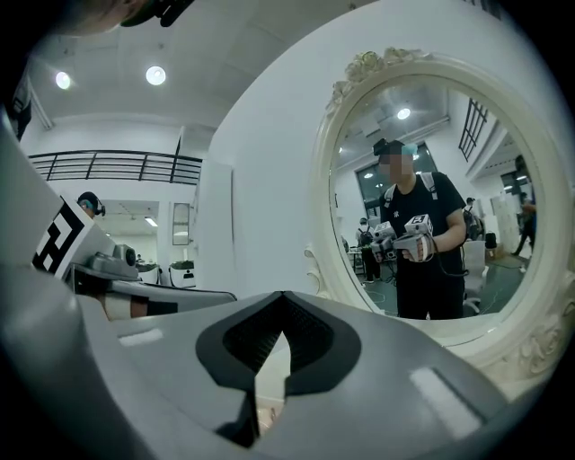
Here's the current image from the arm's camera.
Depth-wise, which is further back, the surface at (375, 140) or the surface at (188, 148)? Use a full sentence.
Of the surface at (375, 140) and the surface at (188, 148), the camera is farther from the surface at (188, 148).

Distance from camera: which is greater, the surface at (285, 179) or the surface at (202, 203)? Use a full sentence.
Of the surface at (285, 179) and the surface at (202, 203), the one farther from the camera is the surface at (202, 203).

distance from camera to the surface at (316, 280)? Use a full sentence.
From the look of it, the surface at (316, 280) is 32.7 cm from the camera.

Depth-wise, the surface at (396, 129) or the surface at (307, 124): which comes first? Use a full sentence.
Between the surface at (396, 129) and the surface at (307, 124), the one that comes first in depth is the surface at (396, 129).

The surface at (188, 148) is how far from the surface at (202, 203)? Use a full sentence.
Measured point to point, the surface at (202, 203) and the surface at (188, 148) are 388.0 cm apart.

